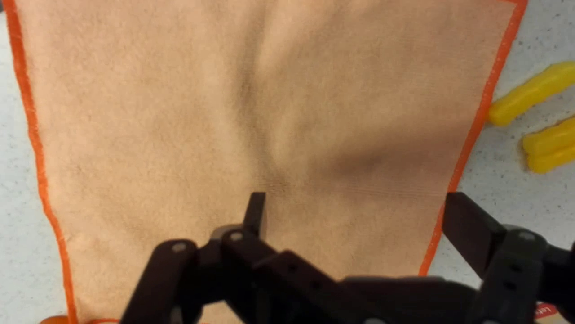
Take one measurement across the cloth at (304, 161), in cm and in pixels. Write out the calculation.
Real span ≈ 26.7 cm
Edge pixels: (43, 161), (457, 161)
Span in the image = 457 - 43 = 414 px
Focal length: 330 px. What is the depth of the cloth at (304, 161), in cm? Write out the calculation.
Depth = focal length * real span / span in the image = 330 * 26.7 / 414 = 21.3 cm
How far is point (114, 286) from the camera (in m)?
0.26
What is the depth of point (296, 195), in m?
0.22
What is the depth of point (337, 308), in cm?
7.5
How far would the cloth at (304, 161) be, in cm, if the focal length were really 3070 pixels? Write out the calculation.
Depth = focal length * real span / span in the image = 3070 * 26.7 / 414 = 198.0 cm
